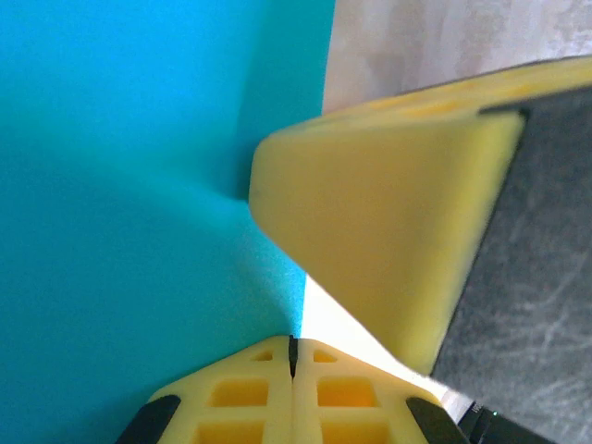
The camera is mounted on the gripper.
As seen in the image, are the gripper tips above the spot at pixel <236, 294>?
no

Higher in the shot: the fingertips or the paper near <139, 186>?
the paper near <139, 186>

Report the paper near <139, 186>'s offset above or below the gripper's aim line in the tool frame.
0.053 meters up

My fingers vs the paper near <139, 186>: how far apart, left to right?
0.023 meters left

